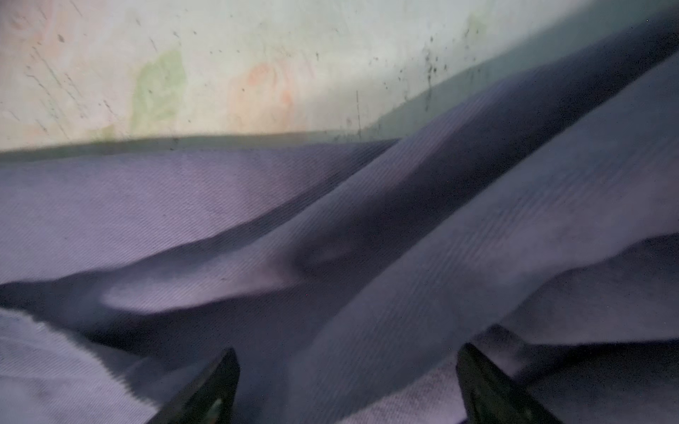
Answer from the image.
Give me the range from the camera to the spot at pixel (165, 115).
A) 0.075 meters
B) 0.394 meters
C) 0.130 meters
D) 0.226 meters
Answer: C
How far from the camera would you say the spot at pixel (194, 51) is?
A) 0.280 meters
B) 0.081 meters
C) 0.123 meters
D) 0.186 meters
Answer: C
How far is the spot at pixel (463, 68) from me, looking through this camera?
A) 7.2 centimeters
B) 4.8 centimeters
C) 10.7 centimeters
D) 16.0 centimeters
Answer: C
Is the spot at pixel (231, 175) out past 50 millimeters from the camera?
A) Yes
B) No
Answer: A
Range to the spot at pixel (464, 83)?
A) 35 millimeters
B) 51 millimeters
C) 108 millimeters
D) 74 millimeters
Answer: C
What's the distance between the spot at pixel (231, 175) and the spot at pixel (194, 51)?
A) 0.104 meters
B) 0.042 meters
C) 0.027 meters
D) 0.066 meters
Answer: D
